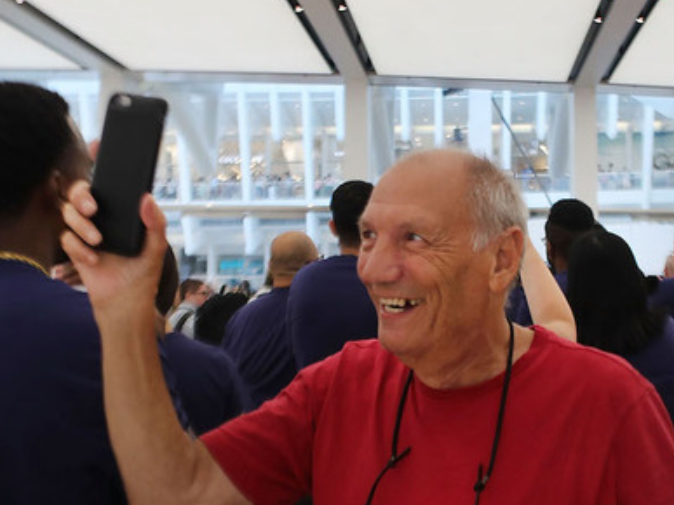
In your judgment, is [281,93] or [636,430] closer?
[636,430]

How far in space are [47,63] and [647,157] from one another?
8.40 meters

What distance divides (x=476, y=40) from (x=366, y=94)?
220 centimetres

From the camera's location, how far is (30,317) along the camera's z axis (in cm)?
116

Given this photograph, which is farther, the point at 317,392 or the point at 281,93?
the point at 281,93

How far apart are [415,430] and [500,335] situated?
0.20 m

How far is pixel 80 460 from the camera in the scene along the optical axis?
1.16 m

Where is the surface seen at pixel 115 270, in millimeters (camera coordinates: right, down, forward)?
(-271, 24, 1042)

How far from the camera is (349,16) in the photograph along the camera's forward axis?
338 inches

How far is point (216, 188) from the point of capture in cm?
1159

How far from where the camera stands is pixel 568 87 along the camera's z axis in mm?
10803

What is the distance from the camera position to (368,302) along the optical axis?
2767 mm

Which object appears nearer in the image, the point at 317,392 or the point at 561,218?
the point at 317,392

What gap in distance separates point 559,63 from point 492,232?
9.23m

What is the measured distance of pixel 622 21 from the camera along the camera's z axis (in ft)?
26.4

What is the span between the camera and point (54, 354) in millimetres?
1156

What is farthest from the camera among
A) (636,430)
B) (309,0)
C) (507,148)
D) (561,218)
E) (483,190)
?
(507,148)

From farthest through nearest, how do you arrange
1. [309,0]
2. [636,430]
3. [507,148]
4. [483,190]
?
1. [507,148]
2. [309,0]
3. [483,190]
4. [636,430]

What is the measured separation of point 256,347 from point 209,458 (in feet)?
6.90

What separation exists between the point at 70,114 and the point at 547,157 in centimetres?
1052

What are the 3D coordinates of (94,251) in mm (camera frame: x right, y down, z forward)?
(-296, 0, 1045)

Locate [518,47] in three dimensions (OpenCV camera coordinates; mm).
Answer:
(2137, -2403, 9147)

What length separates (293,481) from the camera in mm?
1238
